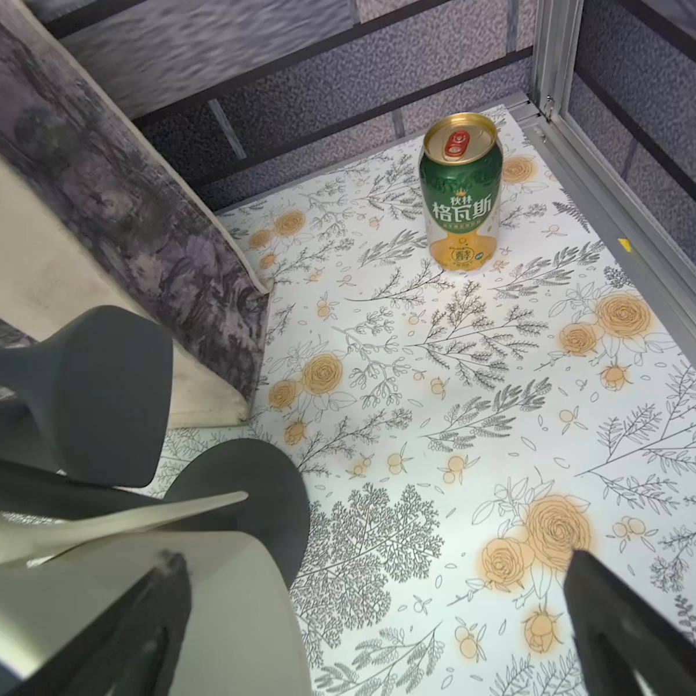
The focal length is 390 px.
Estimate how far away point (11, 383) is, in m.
0.16
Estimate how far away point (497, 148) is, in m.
0.29
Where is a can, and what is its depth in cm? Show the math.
Position in the image: (461, 153)
Endpoints: (422, 192), (499, 192)
Size in pixels = 499 − 422 = 77 px
Physical size ≈ 6.0 cm
Distance from the camera = focal length × physical size ÷ size in pixels = 390 × 6.0 ÷ 77 = 30.4 cm
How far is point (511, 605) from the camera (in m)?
0.25
